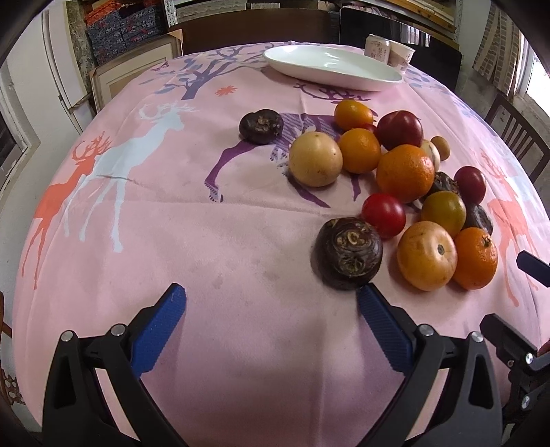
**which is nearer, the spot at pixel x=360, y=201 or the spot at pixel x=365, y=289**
Closer: the spot at pixel x=365, y=289

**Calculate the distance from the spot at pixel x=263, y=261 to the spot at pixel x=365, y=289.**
Looks like 2.4 in.

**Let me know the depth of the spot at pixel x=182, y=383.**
Maybe 3.3 in.

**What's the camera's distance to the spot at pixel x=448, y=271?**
Its depth is about 3.5 in.

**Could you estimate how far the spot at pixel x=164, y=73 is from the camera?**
I'd estimate 14.5 in.

